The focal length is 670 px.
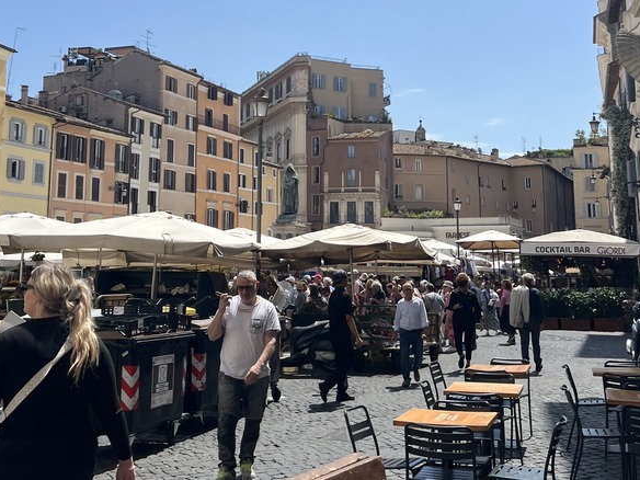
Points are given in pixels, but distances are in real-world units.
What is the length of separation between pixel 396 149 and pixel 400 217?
9.62m

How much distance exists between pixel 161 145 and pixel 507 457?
149 ft

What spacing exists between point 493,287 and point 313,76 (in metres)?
43.9

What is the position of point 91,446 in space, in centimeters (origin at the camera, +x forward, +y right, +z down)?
(295, -101, 92)

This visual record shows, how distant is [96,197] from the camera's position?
43.6 meters

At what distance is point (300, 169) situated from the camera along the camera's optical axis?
62.1 m

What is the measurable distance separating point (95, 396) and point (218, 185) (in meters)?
52.0

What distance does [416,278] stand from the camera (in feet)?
116

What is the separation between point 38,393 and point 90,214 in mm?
42687

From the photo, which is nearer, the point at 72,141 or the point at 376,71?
the point at 72,141

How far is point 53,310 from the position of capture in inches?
117

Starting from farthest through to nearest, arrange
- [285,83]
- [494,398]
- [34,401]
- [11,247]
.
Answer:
1. [285,83]
2. [11,247]
3. [494,398]
4. [34,401]

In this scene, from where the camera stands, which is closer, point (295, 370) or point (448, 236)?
point (295, 370)

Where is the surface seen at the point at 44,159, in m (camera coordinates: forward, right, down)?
(39.57, -16.40, -4.79)

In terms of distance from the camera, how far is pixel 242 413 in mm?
5995

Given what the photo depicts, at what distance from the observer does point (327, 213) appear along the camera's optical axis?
6128 cm

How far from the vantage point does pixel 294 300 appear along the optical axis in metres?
17.4

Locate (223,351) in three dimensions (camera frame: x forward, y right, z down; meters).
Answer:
(5.88, -0.86, 0.98)

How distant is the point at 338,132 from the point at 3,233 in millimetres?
53742

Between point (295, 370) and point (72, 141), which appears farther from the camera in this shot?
point (72, 141)

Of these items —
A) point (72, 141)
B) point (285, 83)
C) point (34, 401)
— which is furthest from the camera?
point (285, 83)

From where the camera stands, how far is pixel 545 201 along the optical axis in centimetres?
7054

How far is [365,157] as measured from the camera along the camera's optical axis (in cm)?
6032
